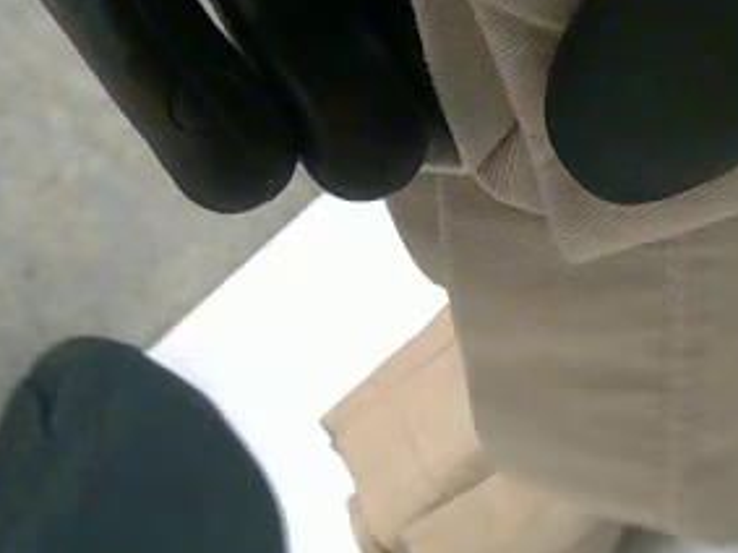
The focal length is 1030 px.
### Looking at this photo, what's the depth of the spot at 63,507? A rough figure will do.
534 millimetres.

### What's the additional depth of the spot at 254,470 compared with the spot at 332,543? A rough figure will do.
80 millimetres.

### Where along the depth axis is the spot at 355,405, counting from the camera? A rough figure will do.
492 millimetres.

